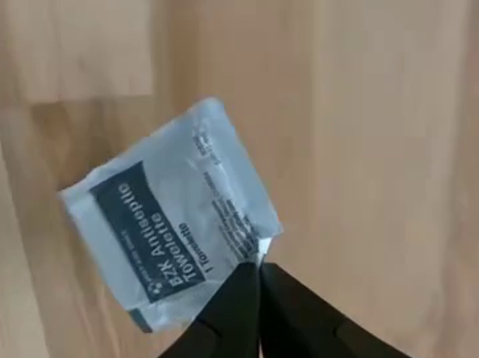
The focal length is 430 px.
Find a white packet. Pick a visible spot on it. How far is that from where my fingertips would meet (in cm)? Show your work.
Where the fingertips would meet: pixel (263, 278), depth ≈ 10.9 cm
White packet: pixel (170, 210), depth ≈ 11.5 cm
Forward = object depth - fingertip depth = 11.5 - 10.9 = 0.6 cm
Right of the fingertips ≈ -2.4 cm
Down from the fingertips ≈ -1.7 cm
Total distance = sqrt(forward^2 + right^2 + down^2) = sqrt(0.6^2 + (-2.4)^2 + (-1.7)^2) = 3.0 cm
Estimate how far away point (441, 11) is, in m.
0.12
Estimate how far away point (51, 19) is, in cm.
11.0
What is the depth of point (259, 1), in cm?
11.3
